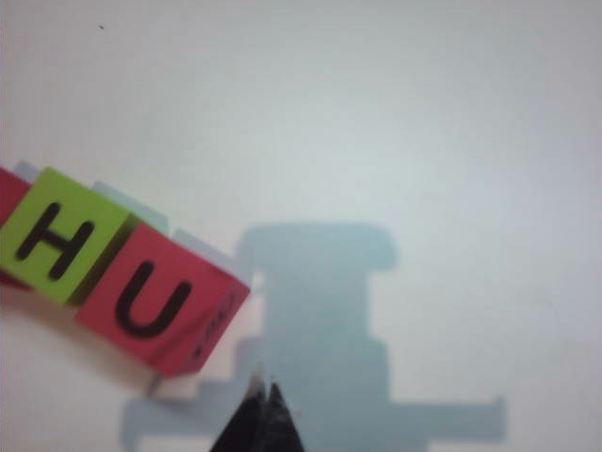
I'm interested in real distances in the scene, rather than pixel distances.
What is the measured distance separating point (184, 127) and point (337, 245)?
0.12 m

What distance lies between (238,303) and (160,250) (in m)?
0.05

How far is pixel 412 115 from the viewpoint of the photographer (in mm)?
256

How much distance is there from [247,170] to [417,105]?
0.356ft

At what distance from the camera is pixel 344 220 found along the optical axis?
243 millimetres

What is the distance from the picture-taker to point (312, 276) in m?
0.24

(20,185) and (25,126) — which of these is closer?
(20,185)

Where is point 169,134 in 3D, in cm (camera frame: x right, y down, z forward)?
(-8.0, -5.6, 26.5)

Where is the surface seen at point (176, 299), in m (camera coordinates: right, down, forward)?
(-0.054, 0.032, 0.188)

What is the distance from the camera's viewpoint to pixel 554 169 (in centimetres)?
24.1

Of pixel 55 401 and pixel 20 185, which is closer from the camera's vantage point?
pixel 20 185

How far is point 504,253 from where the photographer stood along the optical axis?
0.23 meters

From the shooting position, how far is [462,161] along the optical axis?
0.25 meters

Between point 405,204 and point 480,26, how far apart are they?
0.411 ft

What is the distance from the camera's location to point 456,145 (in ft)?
0.82

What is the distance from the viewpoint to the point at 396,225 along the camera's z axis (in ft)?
0.79

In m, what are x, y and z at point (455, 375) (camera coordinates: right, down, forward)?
(0.078, 0.076, 0.219)

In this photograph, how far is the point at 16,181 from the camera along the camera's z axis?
20.9 cm

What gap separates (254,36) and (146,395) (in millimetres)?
222

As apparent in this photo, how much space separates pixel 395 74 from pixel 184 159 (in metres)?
0.14

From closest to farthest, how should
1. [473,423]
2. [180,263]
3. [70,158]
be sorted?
1. [180,263]
2. [473,423]
3. [70,158]

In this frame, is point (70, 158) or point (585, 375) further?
point (70, 158)

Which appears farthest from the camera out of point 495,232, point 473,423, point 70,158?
point 70,158
